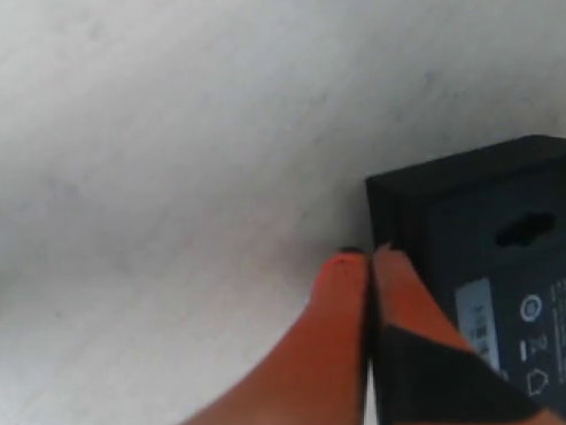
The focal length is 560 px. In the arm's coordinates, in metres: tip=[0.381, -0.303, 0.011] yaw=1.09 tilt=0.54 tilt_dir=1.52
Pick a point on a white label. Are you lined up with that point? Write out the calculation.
White label: pixel (475, 315)
Where the gripper would land: (349, 270)
Gap right in the picture: about 0.016 m
Gap up in the picture: about -0.004 m
Picture right, in the arm's axes = (cos(yaw), sin(yaw)) = (cos(1.09), sin(1.09)) = (0.462, 0.887)
Picture up, in the arm's axes = (-sin(yaw), cos(yaw)) = (-0.887, 0.462)
Move = gap right * picture right + gap up * picture up = 0.016 * (0.462, 0.887) + (-0.004) * (-0.887, 0.462) = (0.011, 0.012) m
Target = tip + move = (0.381, -0.303) + (0.011, 0.012) = (0.392, -0.291) m
Length of the move = sqrt(0.011^2 + 0.012^2) = 0.016 m
Lined up (within 0.02 m)? 0.016 < 0.02, so yes
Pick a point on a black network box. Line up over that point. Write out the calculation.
Black network box: pixel (501, 225)
Where the gripper would land: (349, 270)
Gap right in the picture: about 0.022 m
Gap up in the picture: about 0.014 m
Picture right, in the arm's axes = (cos(yaw), sin(yaw)) = (cos(1.09), sin(1.09)) = (0.462, 0.887)
Picture up, in the arm's axes = (-sin(yaw), cos(yaw)) = (-0.887, 0.462)
Move = gap right * picture right + gap up * picture up = 0.022 * (0.462, 0.887) + 0.014 * (-0.887, 0.462) = (-0.002, 0.026) m
Target = tip + move = (0.381, -0.303) + (-0.002, 0.026) = (0.379, -0.277) m
Length of the move = sqrt((-0.002)^2 + 0.026^2) = 0.026 m
Already lined up (within 0.02 m)? 0.026 >= 0.02, so no
